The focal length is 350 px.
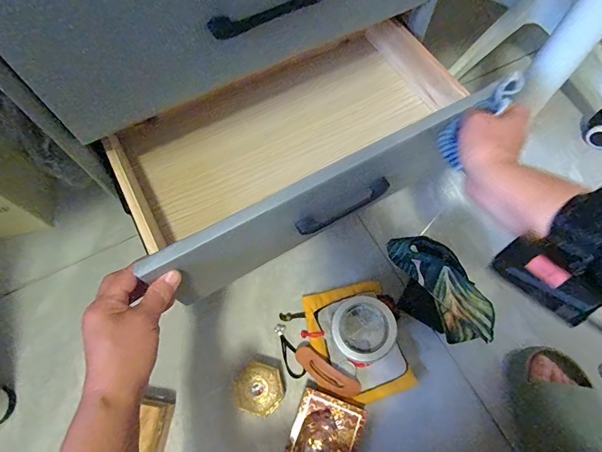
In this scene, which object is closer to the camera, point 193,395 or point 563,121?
point 193,395

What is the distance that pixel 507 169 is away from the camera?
30.8cm

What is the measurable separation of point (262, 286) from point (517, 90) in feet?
1.40

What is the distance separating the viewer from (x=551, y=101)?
69.9 cm

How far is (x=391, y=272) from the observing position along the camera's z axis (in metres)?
0.59

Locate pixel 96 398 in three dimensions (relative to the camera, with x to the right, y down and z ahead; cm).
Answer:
(-14.6, 12.3, 25.3)

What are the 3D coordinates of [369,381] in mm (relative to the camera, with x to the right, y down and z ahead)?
(99, 225, 513)

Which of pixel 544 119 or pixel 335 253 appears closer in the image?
pixel 335 253

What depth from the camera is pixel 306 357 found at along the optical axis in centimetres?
51.1

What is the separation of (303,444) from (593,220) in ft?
1.34

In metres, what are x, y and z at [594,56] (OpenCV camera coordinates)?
(0.499, -0.288, 0.603)

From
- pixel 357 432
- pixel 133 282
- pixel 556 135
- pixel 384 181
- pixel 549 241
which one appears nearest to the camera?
pixel 549 241

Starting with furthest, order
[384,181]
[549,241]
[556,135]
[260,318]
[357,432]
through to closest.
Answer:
[556,135] → [260,318] → [357,432] → [384,181] → [549,241]

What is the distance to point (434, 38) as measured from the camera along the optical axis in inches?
31.37

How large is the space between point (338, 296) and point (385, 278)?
0.09 m

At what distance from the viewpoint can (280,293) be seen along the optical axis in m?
0.57

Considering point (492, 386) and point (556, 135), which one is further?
point (556, 135)

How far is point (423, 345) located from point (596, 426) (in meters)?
0.22

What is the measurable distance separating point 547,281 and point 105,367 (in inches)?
13.00

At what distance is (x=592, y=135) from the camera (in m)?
0.67

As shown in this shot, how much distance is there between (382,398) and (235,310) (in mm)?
255

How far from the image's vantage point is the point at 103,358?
270mm

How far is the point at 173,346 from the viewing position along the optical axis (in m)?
0.54
